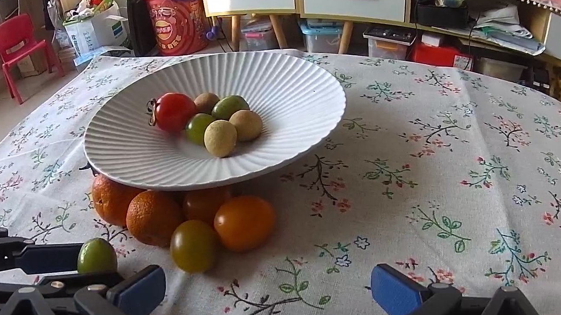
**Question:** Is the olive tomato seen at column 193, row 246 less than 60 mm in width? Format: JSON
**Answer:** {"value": true}

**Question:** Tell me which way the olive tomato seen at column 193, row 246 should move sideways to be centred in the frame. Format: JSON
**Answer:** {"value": "right"}

